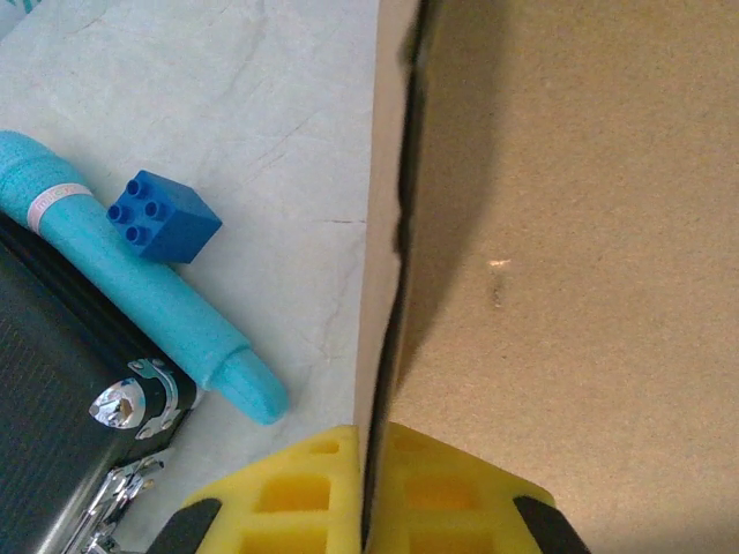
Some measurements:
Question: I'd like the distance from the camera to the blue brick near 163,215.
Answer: 21.8 cm or so.

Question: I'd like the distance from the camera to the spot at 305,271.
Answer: 23.5 cm or so.

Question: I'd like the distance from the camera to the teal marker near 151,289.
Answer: 22.7 cm or so.

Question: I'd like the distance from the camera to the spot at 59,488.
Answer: 19.4 cm or so.

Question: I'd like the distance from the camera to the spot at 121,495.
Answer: 21.8 cm or so.

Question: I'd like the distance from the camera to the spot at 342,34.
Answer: 23.7 cm or so.

